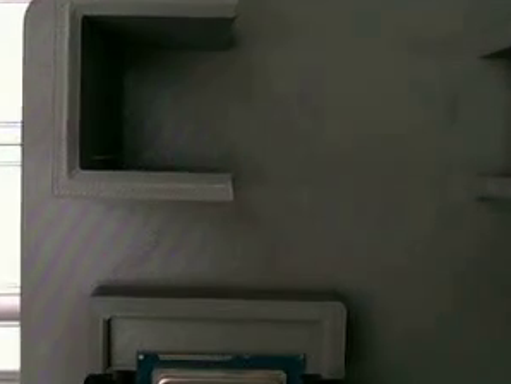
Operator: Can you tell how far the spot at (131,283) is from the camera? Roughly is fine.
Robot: approximately 16 cm
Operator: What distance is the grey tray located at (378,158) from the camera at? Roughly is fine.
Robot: approximately 16 cm
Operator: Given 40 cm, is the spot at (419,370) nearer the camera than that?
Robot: yes
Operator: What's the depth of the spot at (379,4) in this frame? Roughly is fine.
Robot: approximately 16 cm
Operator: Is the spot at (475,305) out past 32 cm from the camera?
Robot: no
